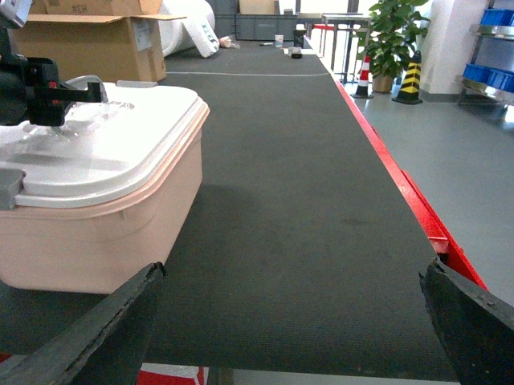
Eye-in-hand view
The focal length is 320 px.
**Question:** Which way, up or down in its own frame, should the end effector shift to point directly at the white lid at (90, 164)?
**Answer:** down

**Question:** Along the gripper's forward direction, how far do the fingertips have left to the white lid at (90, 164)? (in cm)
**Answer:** 18.5 centimetres

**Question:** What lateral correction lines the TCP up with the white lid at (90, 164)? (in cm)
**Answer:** 16.7 centimetres left

